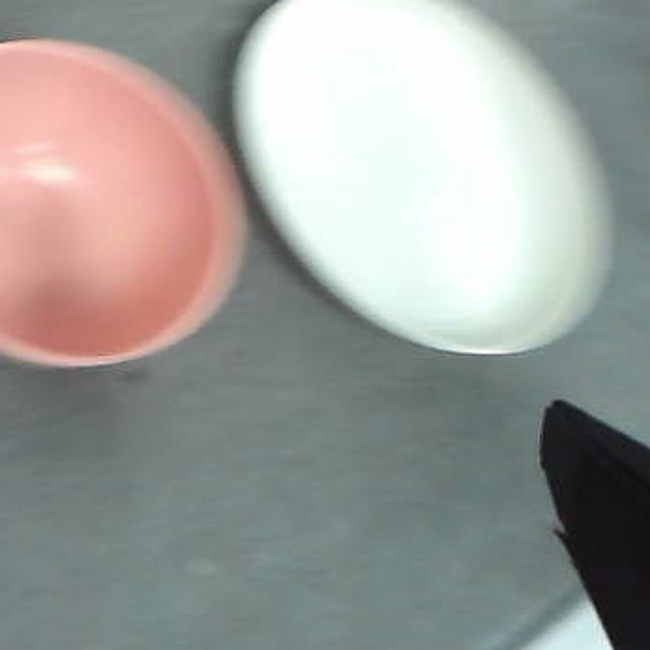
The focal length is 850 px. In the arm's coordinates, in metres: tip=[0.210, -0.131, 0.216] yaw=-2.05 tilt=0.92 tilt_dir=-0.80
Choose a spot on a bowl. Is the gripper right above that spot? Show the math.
Bowl: at (53, 203)
Spot straight below the gripper: (10, 580)
Error right in the image ≈ -0.003 m
Error up in the image ≈ 0.136 m
Image right, in the arm's axes = (cos(yaw), sin(yaw)) = (cos(-2.05), sin(-2.05)) = (-0.461, -0.887)
Image up, in the arm's axes = (-sin(yaw), cos(yaw)) = (0.887, -0.461)
Move = error right * image right + error up * image up = -0.003 * (-0.461, -0.887) + 0.136 * (0.887, -0.461) = (0.122, -0.060) m
Target = tip + move = (0.210, -0.131) + (0.122, -0.060) = (0.332, -0.191) m
Distance to move = sqrt(0.122^2 + (-0.060)^2) = 0.136 m
Lined up (within 0.02 m)? 0.136 >= 0.02, so no
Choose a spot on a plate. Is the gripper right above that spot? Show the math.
Plate: at (424, 160)
Spot straight below the gripper: (10, 580)
Error right in the image ≈ 0.181 m
Error up in the image ≈ 0.205 m
Image right, in the arm's axes = (cos(yaw), sin(yaw)) = (cos(-2.05), sin(-2.05)) = (-0.461, -0.887)
Image up, in the arm's axes = (-sin(yaw), cos(yaw)) = (0.887, -0.461)
Move = error right * image right + error up * image up = 0.181 * (-0.461, -0.887) + 0.205 * (0.887, -0.461) = (0.098, -0.255) m
Target = tip + move = (0.210, -0.131) + (0.098, -0.255) = (0.308, -0.386) m
Distance to move = sqrt(0.098^2 + (-0.255)^2) = 0.273 m
Lined up (within 0.02 m)? 0.273 >= 0.02, so no
